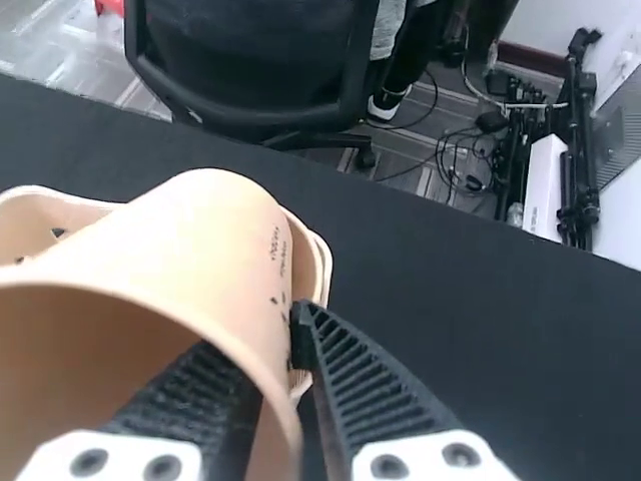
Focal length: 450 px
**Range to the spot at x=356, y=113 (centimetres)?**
84.1 cm

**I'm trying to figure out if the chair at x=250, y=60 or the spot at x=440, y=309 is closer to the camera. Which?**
The spot at x=440, y=309

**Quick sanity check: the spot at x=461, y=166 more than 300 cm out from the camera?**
No

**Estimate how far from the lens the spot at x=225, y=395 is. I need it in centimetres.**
9.3 cm

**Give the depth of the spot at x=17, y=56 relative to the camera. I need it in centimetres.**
147.6 cm

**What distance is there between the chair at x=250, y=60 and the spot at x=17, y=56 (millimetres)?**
1167 mm

